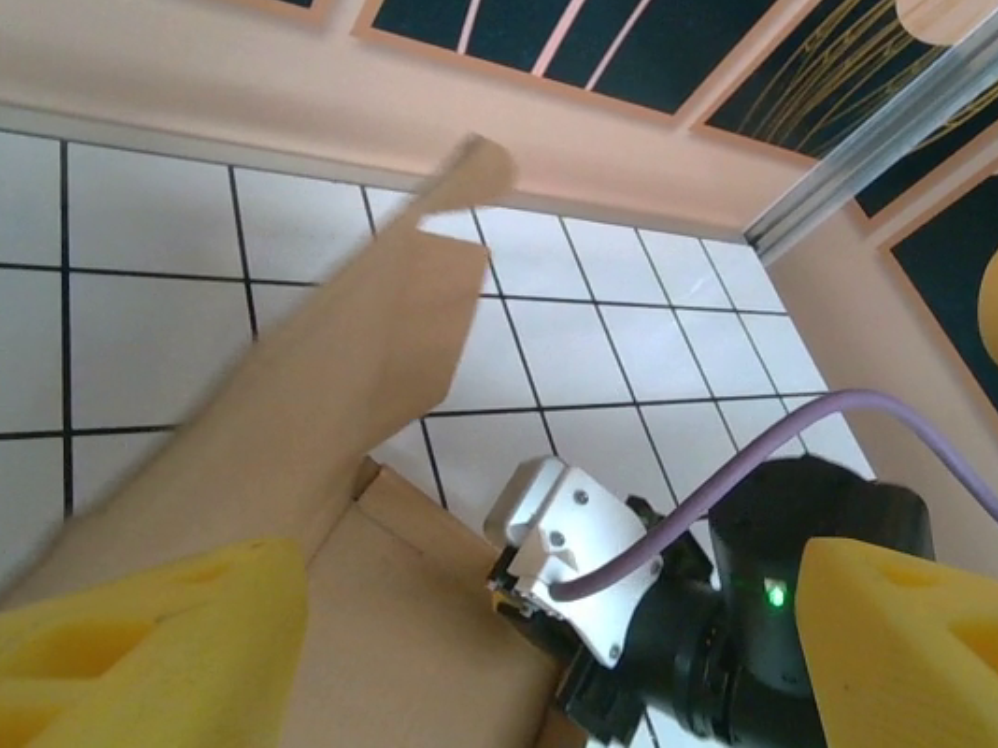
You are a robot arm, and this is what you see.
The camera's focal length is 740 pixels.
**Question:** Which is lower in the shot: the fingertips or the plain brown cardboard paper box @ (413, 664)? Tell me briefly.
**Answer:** In the shot, the plain brown cardboard paper box @ (413, 664) appears lower than the fingertips.

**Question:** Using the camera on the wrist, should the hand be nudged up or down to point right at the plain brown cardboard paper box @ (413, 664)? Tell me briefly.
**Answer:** Down, as the camera sees it.

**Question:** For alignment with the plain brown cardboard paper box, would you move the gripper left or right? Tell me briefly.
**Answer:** It's left for the plain brown cardboard paper box.

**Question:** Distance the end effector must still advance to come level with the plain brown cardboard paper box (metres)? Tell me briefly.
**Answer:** Approx. 0.194m.

